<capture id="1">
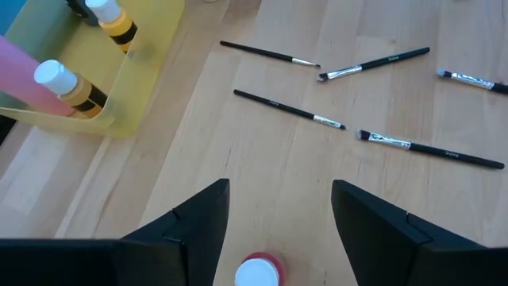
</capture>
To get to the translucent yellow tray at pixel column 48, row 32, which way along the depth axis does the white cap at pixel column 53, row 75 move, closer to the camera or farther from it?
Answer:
Farther
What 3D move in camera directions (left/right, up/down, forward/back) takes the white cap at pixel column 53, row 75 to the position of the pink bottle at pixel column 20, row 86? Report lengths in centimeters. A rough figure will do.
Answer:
Left 7cm / down 0cm / forward 4cm
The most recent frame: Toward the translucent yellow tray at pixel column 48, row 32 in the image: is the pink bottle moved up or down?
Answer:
Up
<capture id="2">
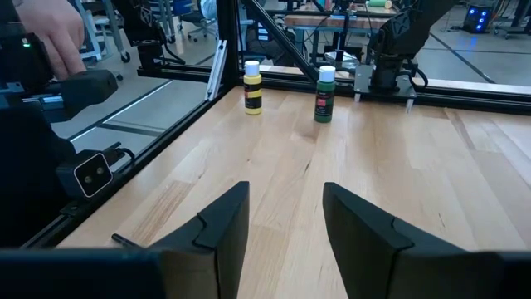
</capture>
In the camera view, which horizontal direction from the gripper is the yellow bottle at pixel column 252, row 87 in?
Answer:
Left
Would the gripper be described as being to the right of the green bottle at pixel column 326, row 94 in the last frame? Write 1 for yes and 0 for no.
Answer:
0
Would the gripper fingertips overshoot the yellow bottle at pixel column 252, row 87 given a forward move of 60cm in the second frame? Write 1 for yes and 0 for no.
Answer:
1
